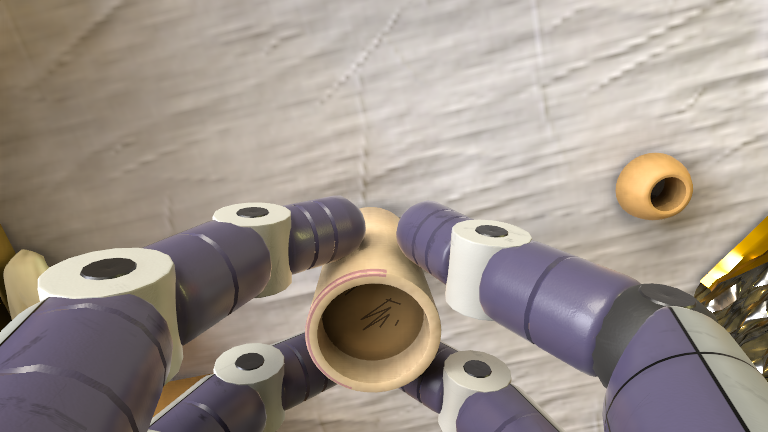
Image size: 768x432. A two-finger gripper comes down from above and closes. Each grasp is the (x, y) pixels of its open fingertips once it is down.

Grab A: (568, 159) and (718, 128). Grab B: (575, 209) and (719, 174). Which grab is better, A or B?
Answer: B

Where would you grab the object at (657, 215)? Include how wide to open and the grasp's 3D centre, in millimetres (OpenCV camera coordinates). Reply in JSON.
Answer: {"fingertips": [[617, 229], [676, 134]], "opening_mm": 56, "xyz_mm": [139, -17, 249]}

